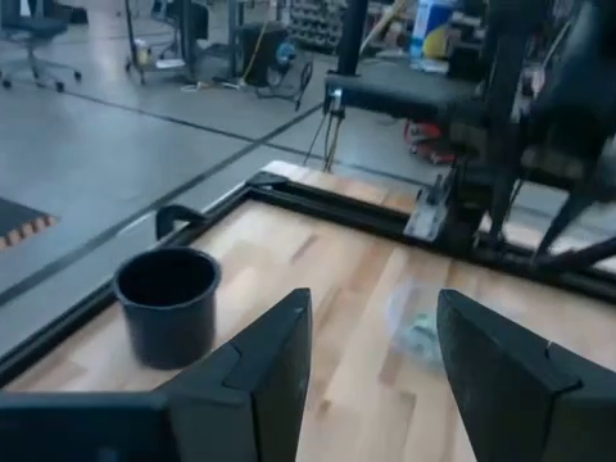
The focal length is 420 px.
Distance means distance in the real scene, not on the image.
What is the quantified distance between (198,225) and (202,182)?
2192mm

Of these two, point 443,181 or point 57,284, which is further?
point 57,284

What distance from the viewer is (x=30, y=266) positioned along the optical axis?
1.904 meters

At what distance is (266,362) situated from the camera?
6.7 centimetres

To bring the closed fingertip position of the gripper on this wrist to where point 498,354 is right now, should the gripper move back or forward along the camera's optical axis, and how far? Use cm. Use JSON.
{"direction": "back", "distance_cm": 3.7}

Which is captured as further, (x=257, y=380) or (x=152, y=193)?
(x=152, y=193)

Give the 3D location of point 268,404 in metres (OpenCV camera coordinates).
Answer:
(-0.006, 0.028, 0.066)

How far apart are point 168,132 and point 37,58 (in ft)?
7.890

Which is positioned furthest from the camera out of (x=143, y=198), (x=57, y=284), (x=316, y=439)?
(x=143, y=198)

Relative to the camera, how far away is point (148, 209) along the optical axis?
7.921ft

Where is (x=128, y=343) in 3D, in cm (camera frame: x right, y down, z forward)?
(-19.0, 12.0, 45.6)

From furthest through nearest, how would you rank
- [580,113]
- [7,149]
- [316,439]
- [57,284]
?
[7,149], [57,284], [316,439], [580,113]

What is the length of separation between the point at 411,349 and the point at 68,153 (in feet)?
9.890

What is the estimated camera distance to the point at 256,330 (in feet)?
0.266

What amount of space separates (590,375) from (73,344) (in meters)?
0.491

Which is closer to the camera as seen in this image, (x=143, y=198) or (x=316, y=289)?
(x=316, y=289)

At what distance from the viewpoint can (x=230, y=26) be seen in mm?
4380

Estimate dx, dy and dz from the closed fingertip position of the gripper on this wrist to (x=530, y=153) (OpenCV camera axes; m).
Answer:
(0.155, -0.081, 0.203)

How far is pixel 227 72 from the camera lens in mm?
4554

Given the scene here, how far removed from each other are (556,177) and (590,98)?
0.208ft

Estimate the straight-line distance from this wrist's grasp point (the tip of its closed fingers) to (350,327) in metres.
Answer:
0.404

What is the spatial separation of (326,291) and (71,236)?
195.4 cm

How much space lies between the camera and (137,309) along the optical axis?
1.269 ft

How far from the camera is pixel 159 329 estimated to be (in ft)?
1.306

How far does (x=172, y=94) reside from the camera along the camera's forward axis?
4.132 metres

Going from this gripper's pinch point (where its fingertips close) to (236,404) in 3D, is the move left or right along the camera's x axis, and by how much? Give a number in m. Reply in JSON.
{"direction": "left", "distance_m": 0.027}

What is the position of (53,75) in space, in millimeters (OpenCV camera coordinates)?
(-2486, -1528, 4245)
